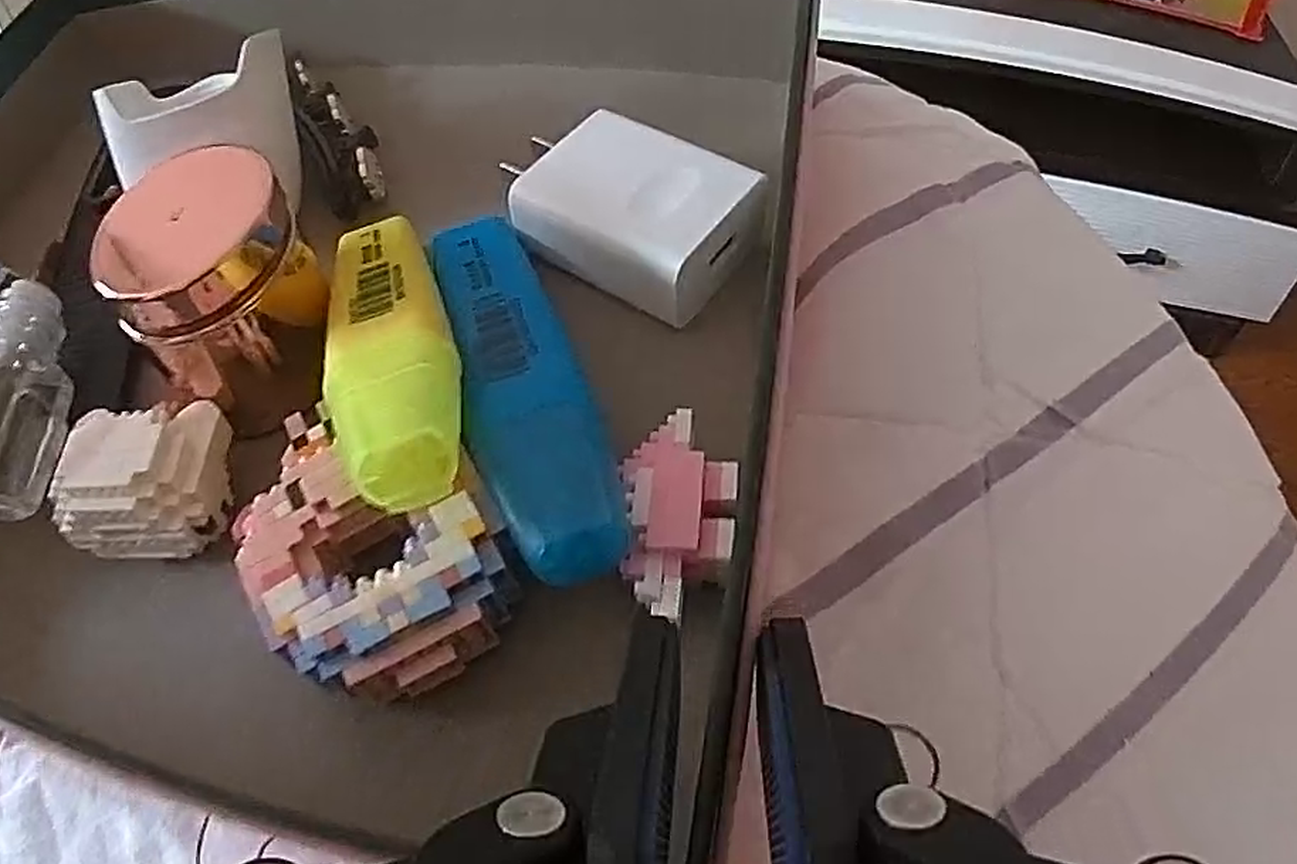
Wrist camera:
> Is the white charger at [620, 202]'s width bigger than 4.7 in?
No
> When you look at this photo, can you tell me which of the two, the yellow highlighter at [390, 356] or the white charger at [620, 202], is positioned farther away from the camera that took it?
Looks like the white charger.
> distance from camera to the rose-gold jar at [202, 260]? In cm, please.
14.6 cm or so.
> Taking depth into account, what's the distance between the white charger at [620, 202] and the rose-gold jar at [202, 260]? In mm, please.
roughly 93 mm
